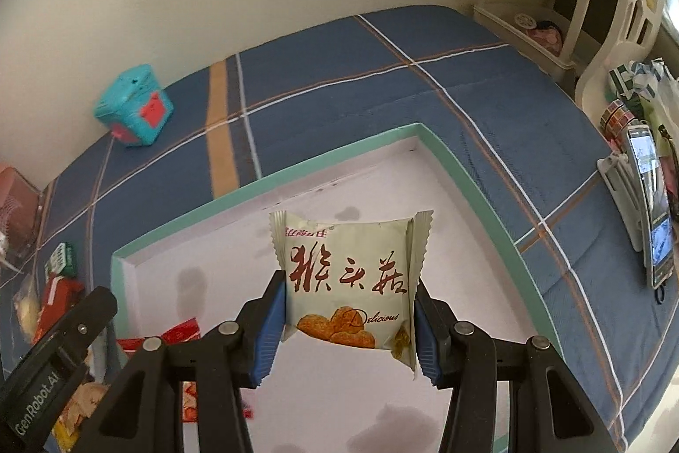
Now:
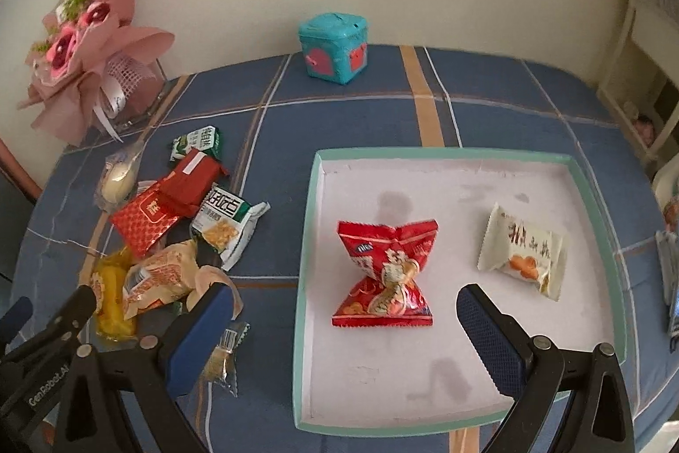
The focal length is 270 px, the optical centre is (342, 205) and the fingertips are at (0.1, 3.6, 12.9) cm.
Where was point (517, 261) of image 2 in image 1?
[313, 328]
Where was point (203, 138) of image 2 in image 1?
[58, 258]
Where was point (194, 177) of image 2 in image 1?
[56, 306]
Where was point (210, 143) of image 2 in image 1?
[63, 262]
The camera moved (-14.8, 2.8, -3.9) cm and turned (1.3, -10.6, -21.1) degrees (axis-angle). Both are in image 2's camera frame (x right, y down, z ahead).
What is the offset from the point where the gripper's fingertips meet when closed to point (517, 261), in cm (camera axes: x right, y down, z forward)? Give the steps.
Match in image 1: (313, 328)
Lens distortion: too large to triangulate
Depth by eye ≈ 18.0 cm
Right of the camera ≈ 13.9 cm
Down from the camera ≈ 4.5 cm
Offset = (right, down, depth) - fingertips = (13.9, 4.5, 18.0) - (0.1, 3.6, 12.9) = (13.8, 0.9, 5.1) cm
Would closing now pinch that exact spot? no
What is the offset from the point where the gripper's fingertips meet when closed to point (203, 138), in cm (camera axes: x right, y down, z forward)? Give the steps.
Match in image 1: (58, 258)
Lens distortion: too large to triangulate
Depth by eye ≈ 28.7 cm
Right of the camera ≈ -16.8 cm
Down from the camera ≈ -8.1 cm
Offset = (right, down, depth) - fingertips = (-16.8, -8.1, 28.7) - (0.1, 3.6, 12.9) = (-16.9, -11.7, 15.8) cm
Would closing now pinch that exact spot? no
